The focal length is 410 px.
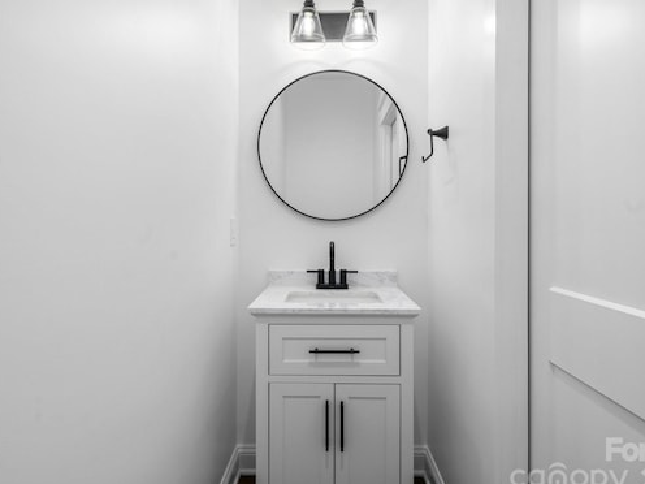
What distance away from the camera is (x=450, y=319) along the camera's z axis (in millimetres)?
1613

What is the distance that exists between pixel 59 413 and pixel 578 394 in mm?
995

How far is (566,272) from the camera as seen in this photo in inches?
37.0

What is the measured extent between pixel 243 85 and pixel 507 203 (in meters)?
1.38

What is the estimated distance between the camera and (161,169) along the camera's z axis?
1.04m

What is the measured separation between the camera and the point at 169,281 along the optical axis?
1098 millimetres

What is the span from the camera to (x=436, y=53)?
1.80 meters

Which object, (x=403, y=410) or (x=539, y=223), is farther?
(x=403, y=410)

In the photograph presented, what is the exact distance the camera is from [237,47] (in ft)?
6.33

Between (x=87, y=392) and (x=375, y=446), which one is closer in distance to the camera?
(x=87, y=392)

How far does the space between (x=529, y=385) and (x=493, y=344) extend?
0.14 metres

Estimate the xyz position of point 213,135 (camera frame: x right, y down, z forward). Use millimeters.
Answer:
(-402, -393, 1531)

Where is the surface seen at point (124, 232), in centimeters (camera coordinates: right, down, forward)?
(-41, -2, 85)

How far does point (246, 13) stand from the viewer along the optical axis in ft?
6.39

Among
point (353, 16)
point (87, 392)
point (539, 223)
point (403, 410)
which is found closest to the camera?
point (87, 392)

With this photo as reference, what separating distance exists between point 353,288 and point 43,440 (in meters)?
1.45

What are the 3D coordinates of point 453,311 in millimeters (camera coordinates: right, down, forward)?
(496, 263, 1577)

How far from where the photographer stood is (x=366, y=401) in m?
1.50

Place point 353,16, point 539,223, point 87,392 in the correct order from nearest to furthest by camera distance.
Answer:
point 87,392, point 539,223, point 353,16

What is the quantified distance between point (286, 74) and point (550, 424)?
67.9 inches

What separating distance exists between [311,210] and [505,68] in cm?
108

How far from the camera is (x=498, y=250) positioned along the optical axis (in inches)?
43.5

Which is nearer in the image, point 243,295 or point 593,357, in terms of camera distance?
point 593,357
